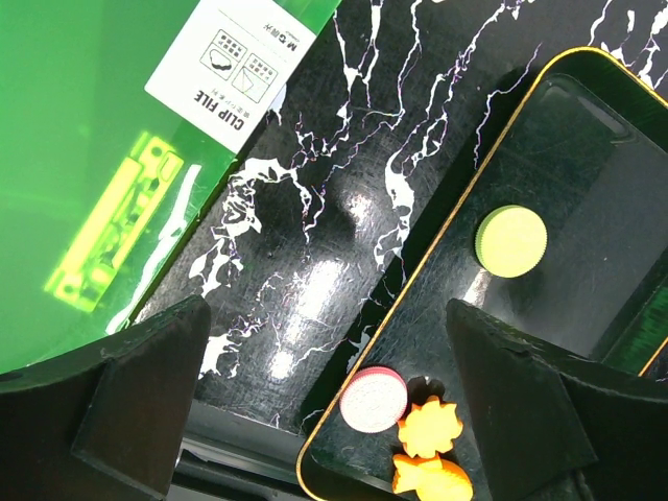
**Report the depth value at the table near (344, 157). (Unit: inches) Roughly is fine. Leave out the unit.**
9

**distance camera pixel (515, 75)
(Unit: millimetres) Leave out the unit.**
236

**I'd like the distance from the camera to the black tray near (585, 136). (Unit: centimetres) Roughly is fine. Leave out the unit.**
25

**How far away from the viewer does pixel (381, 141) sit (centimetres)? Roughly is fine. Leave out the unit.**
23

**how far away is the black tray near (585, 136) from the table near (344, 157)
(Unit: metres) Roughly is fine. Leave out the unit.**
0.15

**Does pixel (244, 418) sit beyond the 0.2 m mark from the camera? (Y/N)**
Y

